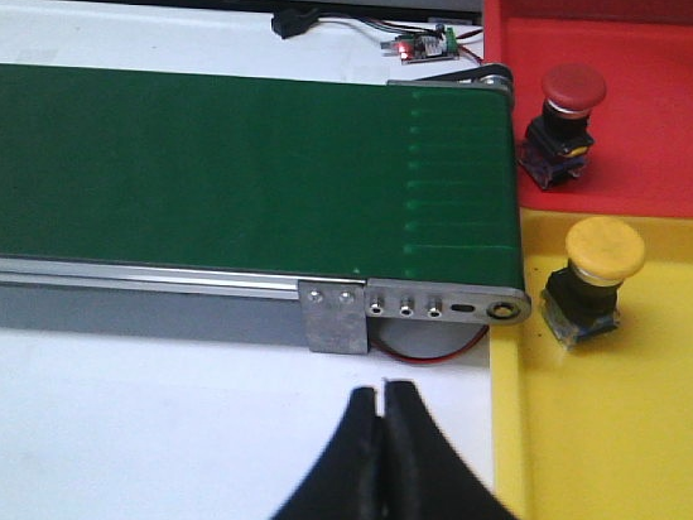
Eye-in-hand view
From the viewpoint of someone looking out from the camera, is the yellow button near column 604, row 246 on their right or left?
Right
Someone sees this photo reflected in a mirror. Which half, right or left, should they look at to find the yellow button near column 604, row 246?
Left
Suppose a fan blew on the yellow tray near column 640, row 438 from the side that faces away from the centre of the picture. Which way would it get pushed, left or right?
Left
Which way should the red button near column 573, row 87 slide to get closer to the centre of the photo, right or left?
Left
